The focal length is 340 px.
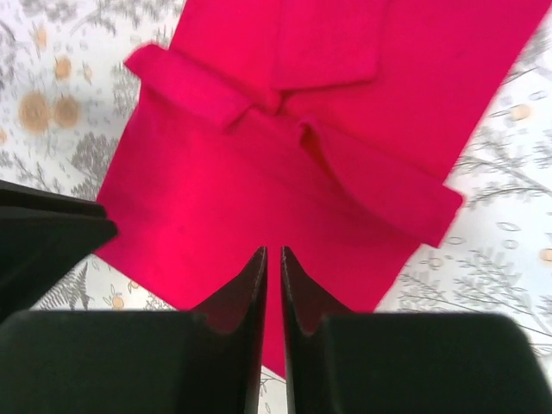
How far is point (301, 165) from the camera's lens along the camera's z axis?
23.3 cm

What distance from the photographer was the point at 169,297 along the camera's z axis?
27.9cm

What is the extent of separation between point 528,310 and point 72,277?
38.0 centimetres

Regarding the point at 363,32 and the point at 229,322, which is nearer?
the point at 229,322

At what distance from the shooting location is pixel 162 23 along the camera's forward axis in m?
0.270

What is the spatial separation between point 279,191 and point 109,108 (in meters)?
0.174

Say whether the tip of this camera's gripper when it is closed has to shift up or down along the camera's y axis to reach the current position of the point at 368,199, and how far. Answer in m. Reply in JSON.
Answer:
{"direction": "up", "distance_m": 0.026}

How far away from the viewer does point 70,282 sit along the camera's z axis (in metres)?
0.332

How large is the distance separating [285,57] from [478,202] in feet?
0.525

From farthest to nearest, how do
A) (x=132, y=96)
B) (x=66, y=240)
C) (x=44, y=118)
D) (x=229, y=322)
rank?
(x=44, y=118) > (x=132, y=96) > (x=66, y=240) > (x=229, y=322)

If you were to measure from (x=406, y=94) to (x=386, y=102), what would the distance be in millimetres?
13

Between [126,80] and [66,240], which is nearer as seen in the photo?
[66,240]

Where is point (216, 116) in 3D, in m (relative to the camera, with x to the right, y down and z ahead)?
(-0.041, -0.065, 0.233)

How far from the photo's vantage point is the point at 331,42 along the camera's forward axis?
0.224 m

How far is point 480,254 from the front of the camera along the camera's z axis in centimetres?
21.8

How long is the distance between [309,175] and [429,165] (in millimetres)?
78

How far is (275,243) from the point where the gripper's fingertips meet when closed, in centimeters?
10.3

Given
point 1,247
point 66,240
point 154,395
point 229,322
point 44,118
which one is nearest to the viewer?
point 154,395

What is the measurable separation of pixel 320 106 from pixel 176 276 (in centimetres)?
17.4

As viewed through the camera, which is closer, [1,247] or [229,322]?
[229,322]

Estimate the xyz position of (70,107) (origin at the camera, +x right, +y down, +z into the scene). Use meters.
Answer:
(-0.189, -0.095, 0.308)

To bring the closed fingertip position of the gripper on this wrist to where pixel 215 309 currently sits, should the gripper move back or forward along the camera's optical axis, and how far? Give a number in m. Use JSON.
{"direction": "back", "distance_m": 0.067}

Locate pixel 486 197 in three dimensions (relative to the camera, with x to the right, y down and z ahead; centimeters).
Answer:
(13.4, -0.9, 21.3)

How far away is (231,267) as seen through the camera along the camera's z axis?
0.264 meters

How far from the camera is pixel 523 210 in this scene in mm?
208

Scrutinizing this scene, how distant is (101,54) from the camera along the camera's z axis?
0.291 metres

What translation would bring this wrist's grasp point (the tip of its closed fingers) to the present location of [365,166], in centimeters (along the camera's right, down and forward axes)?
(5.7, -4.7, 6.3)
